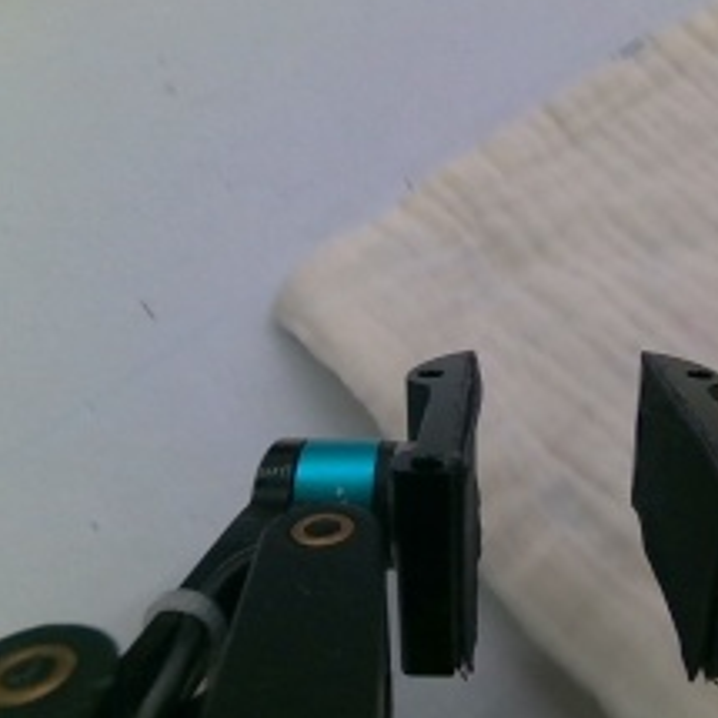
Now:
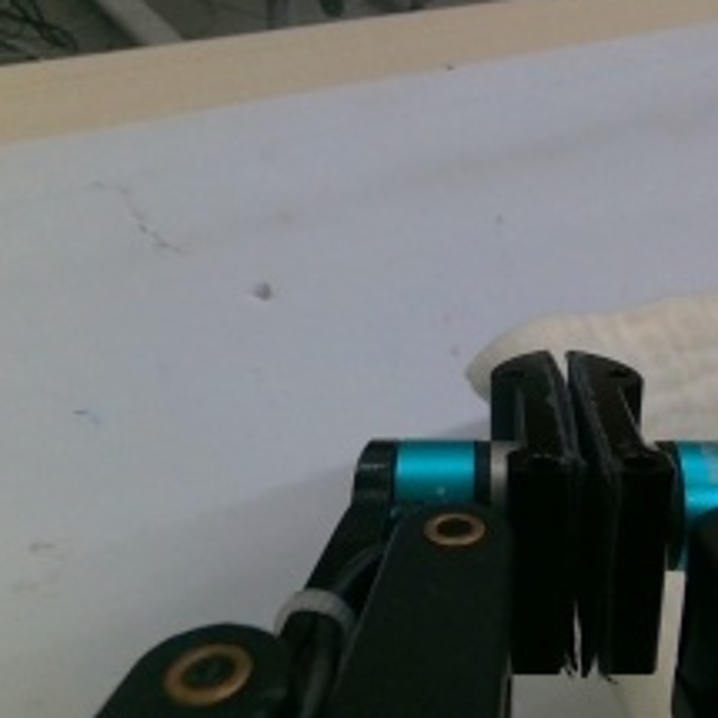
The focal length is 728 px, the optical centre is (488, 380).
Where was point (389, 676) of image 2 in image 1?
on the gripper
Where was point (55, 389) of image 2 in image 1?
out of view
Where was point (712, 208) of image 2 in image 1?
out of view
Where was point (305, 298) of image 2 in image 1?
out of view
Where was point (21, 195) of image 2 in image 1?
out of view
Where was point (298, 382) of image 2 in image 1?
out of view
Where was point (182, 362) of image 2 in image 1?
out of view
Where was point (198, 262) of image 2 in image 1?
out of view
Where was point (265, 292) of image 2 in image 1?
out of view
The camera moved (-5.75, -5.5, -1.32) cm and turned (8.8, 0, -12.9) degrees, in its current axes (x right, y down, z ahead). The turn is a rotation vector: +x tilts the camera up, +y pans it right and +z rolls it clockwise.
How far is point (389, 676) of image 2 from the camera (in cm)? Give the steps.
In image 1: it moves with the camera, so can't triangulate
Depth by eye ~ 5.5 cm
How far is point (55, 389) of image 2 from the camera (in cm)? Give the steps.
In image 1: out of view, so can't triangulate
Depth by eye ~ 18.3 cm
